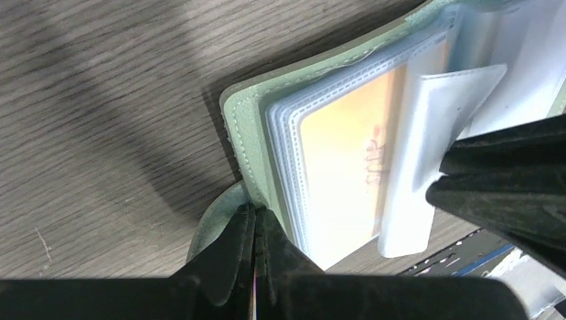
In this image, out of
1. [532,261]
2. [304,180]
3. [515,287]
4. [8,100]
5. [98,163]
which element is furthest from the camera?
[515,287]

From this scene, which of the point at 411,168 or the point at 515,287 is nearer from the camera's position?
the point at 411,168

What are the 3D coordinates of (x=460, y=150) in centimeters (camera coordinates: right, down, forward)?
(6.2, -0.3, 14.3)

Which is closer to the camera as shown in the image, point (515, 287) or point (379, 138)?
point (379, 138)

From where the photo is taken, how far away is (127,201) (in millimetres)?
121

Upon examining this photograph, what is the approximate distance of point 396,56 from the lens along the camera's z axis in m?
0.117

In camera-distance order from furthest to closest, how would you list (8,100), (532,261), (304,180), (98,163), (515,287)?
(515,287), (532,261), (304,180), (98,163), (8,100)

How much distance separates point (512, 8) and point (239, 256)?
0.366 ft

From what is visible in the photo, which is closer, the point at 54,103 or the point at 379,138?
the point at 54,103

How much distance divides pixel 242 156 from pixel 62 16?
0.204 ft

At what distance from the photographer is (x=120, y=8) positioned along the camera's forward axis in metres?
0.084

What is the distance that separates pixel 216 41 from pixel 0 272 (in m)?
0.098

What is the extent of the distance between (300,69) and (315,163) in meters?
0.032

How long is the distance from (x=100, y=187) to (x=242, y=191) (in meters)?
0.047

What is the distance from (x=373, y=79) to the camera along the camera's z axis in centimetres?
11.8

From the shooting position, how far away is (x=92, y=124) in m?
0.099

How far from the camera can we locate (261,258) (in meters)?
0.094

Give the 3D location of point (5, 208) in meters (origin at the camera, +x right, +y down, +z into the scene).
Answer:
(-0.076, 0.013, 0.102)

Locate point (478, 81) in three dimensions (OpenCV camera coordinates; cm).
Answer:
(6.5, -2.6, 13.5)

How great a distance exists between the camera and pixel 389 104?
12.8 cm

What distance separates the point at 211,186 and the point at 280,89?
43 mm

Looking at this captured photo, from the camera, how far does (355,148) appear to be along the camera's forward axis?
13.4 centimetres

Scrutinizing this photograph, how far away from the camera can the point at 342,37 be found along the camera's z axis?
117 mm
